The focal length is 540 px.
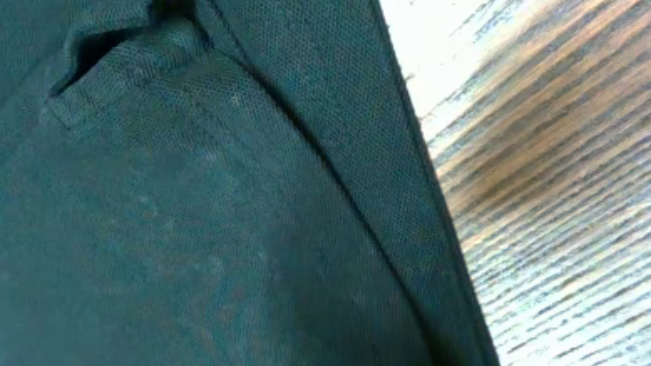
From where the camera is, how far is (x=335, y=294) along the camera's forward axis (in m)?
0.146

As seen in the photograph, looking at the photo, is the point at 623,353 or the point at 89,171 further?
the point at 89,171

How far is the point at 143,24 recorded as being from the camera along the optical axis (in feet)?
0.449

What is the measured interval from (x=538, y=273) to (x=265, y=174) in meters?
0.071

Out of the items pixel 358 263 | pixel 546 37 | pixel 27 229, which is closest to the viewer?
pixel 546 37

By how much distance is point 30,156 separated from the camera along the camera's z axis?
0.163 metres

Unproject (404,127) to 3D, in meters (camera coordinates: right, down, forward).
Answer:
(0.018, -0.013, 0.129)

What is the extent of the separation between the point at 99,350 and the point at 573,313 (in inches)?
5.69

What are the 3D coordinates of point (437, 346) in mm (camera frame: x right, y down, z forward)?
(29, 43, 141)

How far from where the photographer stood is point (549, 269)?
12.8 centimetres

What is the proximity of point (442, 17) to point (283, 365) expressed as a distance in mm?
104

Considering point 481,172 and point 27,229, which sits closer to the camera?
point 481,172

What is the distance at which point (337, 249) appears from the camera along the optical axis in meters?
0.142

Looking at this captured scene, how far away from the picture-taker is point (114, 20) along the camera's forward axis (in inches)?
5.43

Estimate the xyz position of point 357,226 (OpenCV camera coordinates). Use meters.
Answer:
(0.008, 0.011, 0.138)

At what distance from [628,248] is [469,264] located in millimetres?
35

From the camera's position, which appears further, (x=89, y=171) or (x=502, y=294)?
(x=89, y=171)

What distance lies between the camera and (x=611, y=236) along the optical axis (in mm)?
122

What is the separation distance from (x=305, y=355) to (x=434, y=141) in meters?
0.071

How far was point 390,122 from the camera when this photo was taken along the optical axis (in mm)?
129

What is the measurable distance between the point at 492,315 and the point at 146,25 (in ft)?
0.372

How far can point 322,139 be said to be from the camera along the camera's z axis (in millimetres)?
135

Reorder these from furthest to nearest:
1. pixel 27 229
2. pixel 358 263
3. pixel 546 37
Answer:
pixel 27 229, pixel 358 263, pixel 546 37
